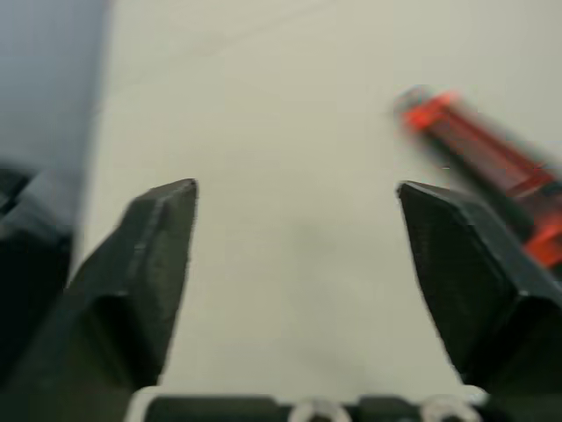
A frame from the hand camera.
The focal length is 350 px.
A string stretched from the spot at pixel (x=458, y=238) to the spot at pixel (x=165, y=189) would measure 6.7 cm.
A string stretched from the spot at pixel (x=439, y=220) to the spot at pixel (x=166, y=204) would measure 5.8 cm.
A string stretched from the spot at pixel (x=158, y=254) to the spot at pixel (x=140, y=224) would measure 0.7 cm.
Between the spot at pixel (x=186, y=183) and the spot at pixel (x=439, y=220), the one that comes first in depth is the spot at pixel (x=439, y=220).
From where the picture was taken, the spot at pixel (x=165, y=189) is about 8.7 cm away.
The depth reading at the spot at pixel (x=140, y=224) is 6.5 cm.
